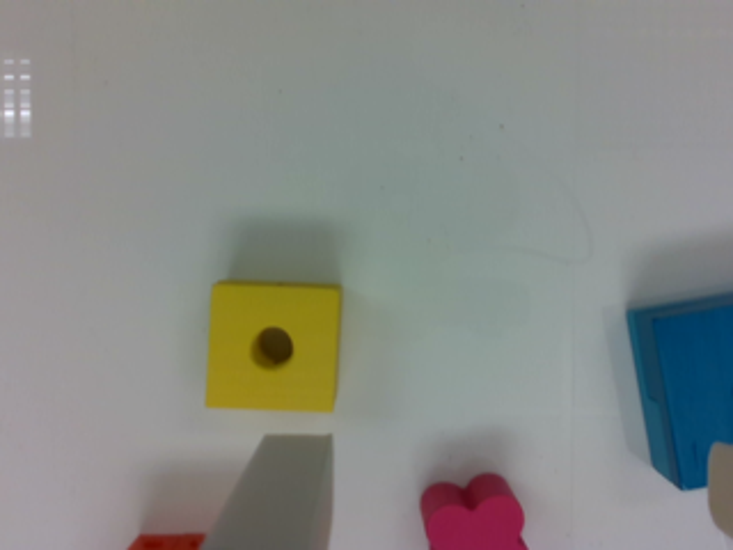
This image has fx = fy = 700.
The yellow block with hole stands 0.030 metres high.
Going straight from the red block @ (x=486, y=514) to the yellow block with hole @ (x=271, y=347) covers 0.110 metres.
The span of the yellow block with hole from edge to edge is 0.051 metres.
